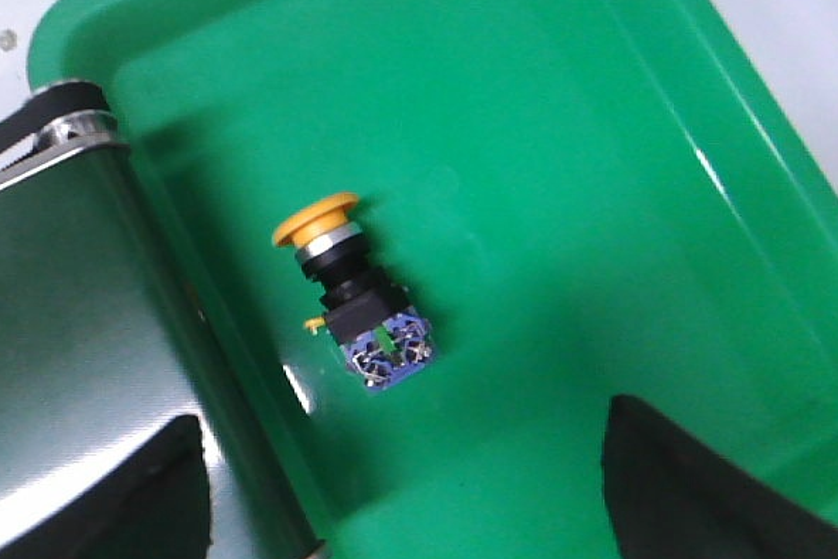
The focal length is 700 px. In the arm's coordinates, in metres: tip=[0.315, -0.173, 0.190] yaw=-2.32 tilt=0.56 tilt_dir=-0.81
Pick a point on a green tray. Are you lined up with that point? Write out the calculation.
Green tray: at (607, 220)
Spot straight below the gripper: (398, 428)
Offset right in the image ≈ 0.094 m
Offset up in the image ≈ 0.086 m
Image right, in the arm's axes = (cos(yaw), sin(yaw)) = (cos(-2.32), sin(-2.32)) = (-0.681, -0.732)
Image up, in the arm's axes = (-sin(yaw), cos(yaw)) = (0.732, -0.681)
Move = offset right × image right + offset up × image up = 0.094 × (-0.681, -0.732) + 0.086 × (0.732, -0.681) = (-0.001, -0.127) m
New position = tip + move = (0.315, -0.173) + (-0.001, -0.127) = (0.314, -0.300) m
Length of the move = √((-0.001)² + (-0.127)²) = 0.127 m
Lined up (within 0.02 m)? 0.127 ≥ 0.02, so no
